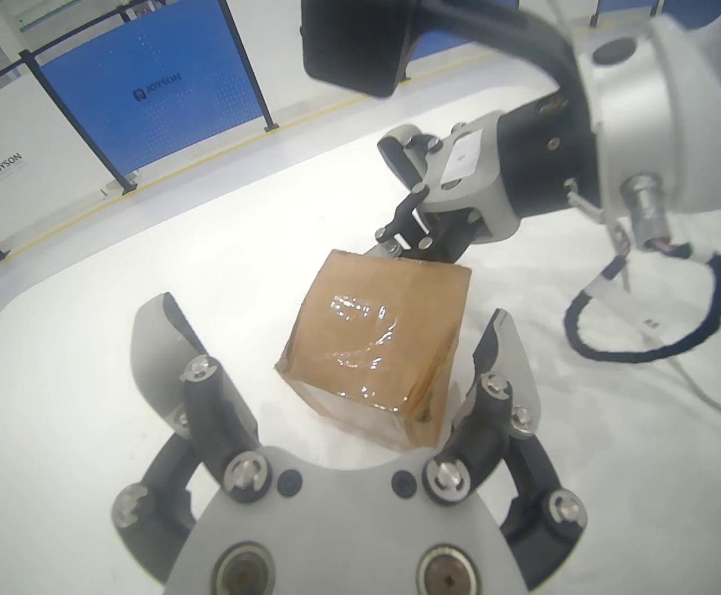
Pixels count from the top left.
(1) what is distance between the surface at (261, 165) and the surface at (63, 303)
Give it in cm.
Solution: about 225.2 centimeters
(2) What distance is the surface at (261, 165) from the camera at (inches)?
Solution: about 89.0 inches
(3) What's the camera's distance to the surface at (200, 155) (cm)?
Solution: about 270.5 centimeters
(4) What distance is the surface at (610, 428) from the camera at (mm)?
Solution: about 147 millimeters
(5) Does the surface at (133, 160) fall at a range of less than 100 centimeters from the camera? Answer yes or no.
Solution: no
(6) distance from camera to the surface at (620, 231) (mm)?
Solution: about 103 millimeters
